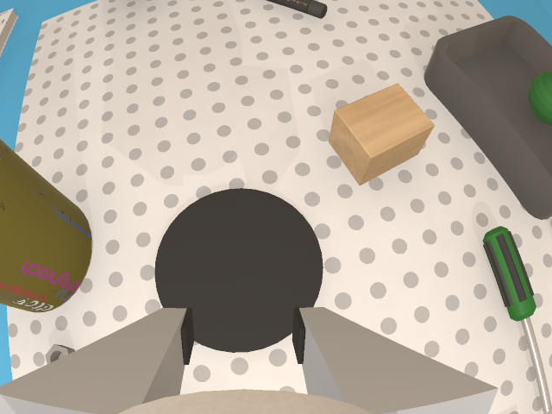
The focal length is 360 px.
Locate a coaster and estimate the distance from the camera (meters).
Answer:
(239, 268), 0.184 meters

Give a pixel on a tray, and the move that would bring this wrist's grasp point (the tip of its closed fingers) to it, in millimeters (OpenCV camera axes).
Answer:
(506, 83), offset (193, -135, 119)

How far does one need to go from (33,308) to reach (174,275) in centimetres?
8.4

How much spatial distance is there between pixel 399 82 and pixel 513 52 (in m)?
0.130

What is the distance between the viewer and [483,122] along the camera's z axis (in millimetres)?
201

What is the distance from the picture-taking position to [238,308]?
0.176 meters

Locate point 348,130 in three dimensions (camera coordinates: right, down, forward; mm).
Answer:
(38, -39, 184)

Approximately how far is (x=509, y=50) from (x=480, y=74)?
0.057 metres

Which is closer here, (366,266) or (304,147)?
(366,266)

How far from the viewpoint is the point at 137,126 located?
0.741ft

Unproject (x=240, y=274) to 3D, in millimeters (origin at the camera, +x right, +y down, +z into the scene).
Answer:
(-18, 35, 183)

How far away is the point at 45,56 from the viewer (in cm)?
26.3

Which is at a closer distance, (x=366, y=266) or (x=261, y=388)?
(x=261, y=388)

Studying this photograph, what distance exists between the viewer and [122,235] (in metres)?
0.196

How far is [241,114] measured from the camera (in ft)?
0.744

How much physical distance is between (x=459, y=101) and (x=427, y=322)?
0.141 meters

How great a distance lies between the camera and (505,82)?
23.5 cm

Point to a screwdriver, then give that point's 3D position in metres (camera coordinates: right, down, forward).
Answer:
(517, 296), at (0.130, 0.047, 0.162)

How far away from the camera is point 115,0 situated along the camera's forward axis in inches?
11.40

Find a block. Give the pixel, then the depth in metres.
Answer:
(379,132), 0.181 metres
